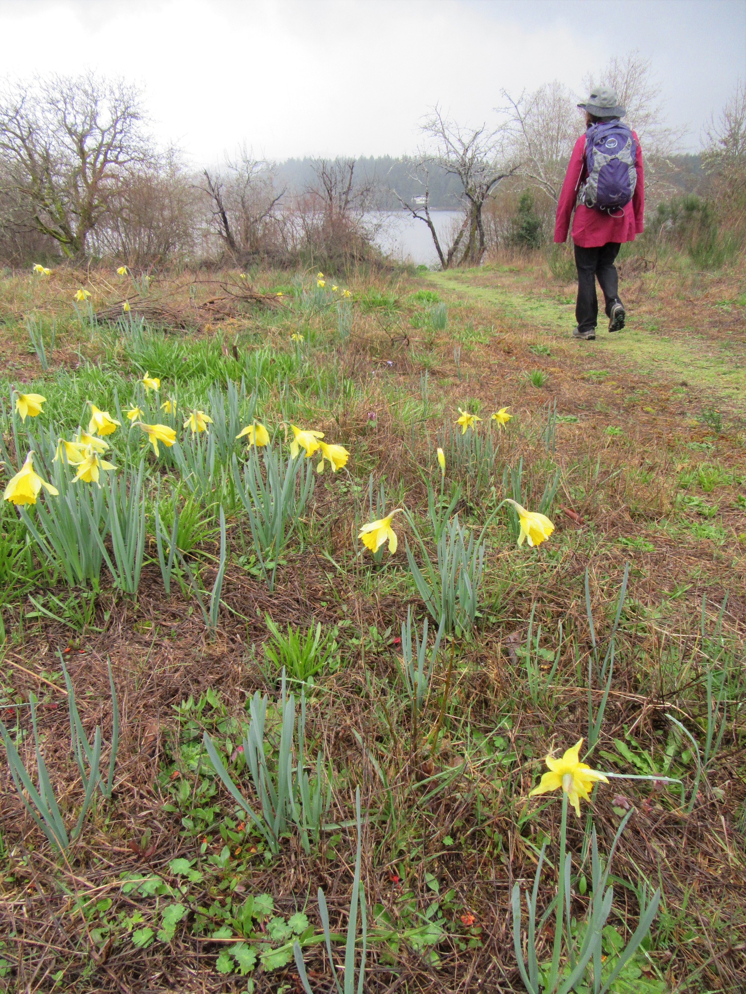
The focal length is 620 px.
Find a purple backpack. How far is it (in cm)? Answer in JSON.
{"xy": [609, 166], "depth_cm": 377.0}
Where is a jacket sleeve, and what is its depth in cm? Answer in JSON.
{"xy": [570, 191], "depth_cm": 400.3}
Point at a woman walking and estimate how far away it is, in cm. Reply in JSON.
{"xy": [602, 206], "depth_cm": 387.2}
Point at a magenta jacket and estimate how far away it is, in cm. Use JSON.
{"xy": [589, 216], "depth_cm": 398.2}
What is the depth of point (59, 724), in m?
1.477
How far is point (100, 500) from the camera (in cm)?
164.4
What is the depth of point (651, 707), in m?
1.508
